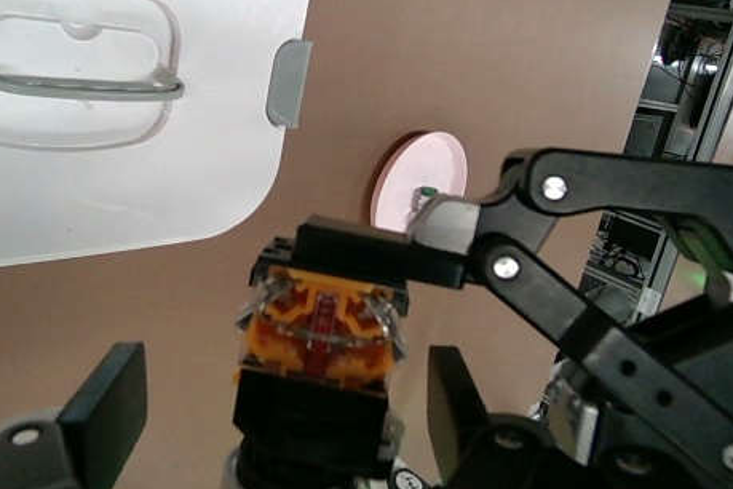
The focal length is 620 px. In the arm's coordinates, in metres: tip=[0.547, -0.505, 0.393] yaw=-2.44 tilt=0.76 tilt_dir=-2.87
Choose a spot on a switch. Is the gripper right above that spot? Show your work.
Switch: at (315, 365)
Spot straight below the gripper: (11, 150)
Offset right in the picture: about -0.014 m, after correcting for the viewing angle (in raw pixels, the point is right of the landing spot)
Offset up in the picture: about 0.036 m, after correcting for the viewing angle (in raw pixels, the point is below the landing spot)
Picture right, in the arm's axes = (cos(yaw), sin(yaw)) = (cos(-2.44), sin(-2.44)) = (-0.764, -0.645)
Picture up, in the arm's axes = (-sin(yaw), cos(yaw)) = (0.645, -0.764)
Move = offset right * picture right + offset up * picture up = -0.014 * (-0.764, -0.645) + 0.036 * (0.645, -0.764) = (0.034, -0.018) m
New position = tip + move = (0.547, -0.505) + (0.034, -0.018) = (0.581, -0.523) m
Distance to move = sqrt(0.034^2 + (-0.018)^2) = 0.038 m
Lined up (within 0.02 m)? 0.038 >= 0.02, so no
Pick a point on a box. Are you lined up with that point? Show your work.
Box: at (50, 165)
Spot straight below the gripper: (11, 150)
Offset right in the picture: about 0.018 m
Offset up in the picture: about -0.015 m
Picture right, in the arm's axes = (cos(yaw), sin(yaw)) = (cos(-2.44), sin(-2.44)) = (-0.764, -0.645)
Picture up, in the arm's axes = (-sin(yaw), cos(yaw)) = (0.645, -0.764)
Move = offset right * picture right + offset up * picture up = 0.018 * (-0.764, -0.645) + (-0.015) * (0.645, -0.764) = (-0.023, 0.000) m
New position = tip + move = (0.547, -0.505) + (-0.023, 0.000) = (0.524, -0.505) m
Distance to move = sqrt((-0.023)^2 + 0.000^2) = 0.023 m
Lined up (within 0.02 m)? 0.023 >= 0.02, so no
